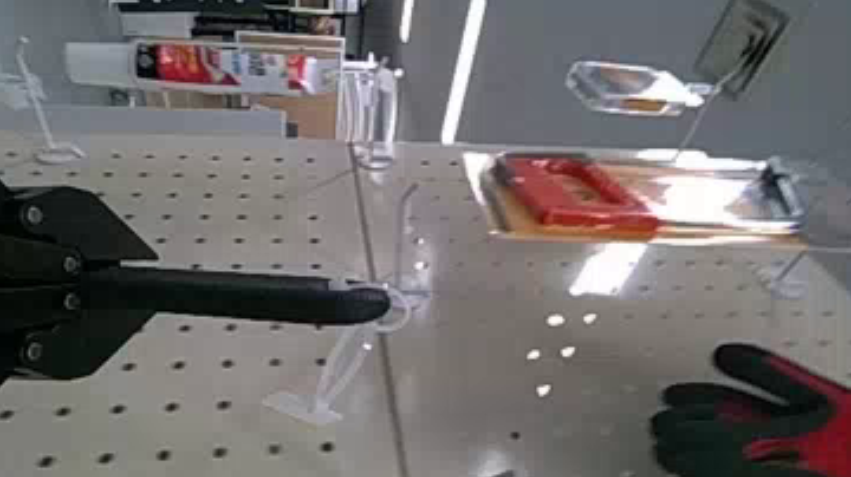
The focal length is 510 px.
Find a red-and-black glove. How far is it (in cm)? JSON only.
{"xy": [774, 447], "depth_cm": 21.6}
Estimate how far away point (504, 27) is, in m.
2.117
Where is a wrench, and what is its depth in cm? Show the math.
Position in the image: (254, 301)
Edge pixels: (79, 283), (390, 305)
Size in the image = sqrt((390 - 79)^2 + (305 - 283)^2) = 312 px
Physical size: about 7.0 cm
Distance = focal length * physical size / size in the image = 510 * 7.0 / 312 = 11.4 cm
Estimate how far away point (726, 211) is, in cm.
32.1
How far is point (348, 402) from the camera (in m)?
0.305
